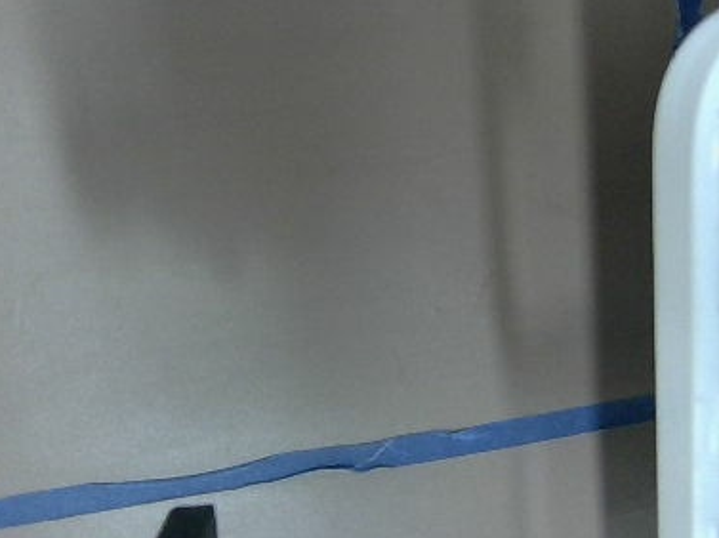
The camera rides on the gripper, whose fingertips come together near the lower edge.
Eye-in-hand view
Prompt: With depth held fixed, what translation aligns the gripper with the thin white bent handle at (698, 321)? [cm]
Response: right: 3.7 and up: 4.2

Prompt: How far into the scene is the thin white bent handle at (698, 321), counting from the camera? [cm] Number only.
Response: 14.0

